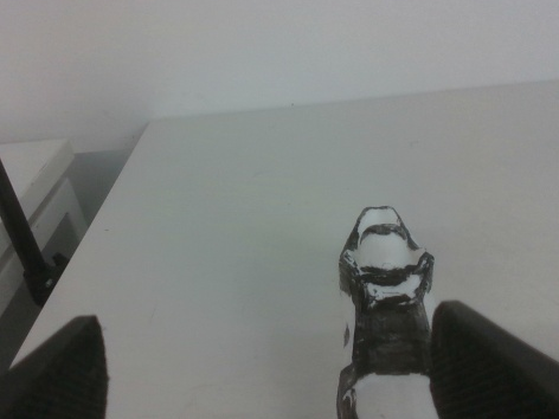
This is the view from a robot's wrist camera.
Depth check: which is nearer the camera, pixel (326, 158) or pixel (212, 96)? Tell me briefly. Of the two, pixel (326, 158) and pixel (212, 96), the one nearest the camera is pixel (326, 158).
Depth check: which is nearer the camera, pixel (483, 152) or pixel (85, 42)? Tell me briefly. Of the two, pixel (483, 152) and pixel (85, 42), the one nearest the camera is pixel (483, 152).
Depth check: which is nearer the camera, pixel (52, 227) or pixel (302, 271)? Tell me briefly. Of the two, pixel (52, 227) and pixel (302, 271), the one nearest the camera is pixel (302, 271).
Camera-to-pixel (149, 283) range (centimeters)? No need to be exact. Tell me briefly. Seen from the camera, pixel (149, 283) lies at a depth of 38 centimeters.
